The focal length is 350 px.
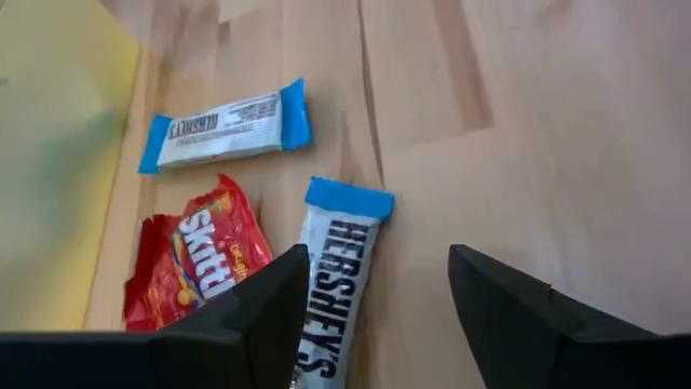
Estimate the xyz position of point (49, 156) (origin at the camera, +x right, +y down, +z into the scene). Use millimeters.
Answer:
(-140, -19, 162)

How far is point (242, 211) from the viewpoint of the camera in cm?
14.6

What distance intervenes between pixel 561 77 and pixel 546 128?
2.1 centimetres

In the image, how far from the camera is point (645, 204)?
0.334 ft

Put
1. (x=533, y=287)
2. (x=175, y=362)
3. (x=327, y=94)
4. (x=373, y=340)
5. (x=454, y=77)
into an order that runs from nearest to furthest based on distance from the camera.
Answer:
(x=175, y=362) → (x=533, y=287) → (x=373, y=340) → (x=454, y=77) → (x=327, y=94)

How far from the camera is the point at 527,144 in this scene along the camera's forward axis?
0.392 ft

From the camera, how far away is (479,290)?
0.279 ft

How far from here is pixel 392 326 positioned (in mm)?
116

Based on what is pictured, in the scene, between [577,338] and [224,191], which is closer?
[577,338]

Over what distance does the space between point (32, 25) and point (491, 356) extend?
23.2 cm

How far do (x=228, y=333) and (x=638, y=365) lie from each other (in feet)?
0.191

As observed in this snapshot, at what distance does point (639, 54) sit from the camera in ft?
0.380

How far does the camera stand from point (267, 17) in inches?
7.56

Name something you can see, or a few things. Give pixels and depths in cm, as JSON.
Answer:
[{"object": "red packet", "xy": [200, 265], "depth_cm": 14.1}, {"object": "blue-and-white bar", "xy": [336, 286], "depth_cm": 11.5}]

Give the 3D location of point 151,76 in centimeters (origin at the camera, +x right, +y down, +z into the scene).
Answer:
(-12.1, -7.5, 21.4)

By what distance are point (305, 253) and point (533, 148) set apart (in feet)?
0.277

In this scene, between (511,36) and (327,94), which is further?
(327,94)

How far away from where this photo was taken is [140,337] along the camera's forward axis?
3.5 cm
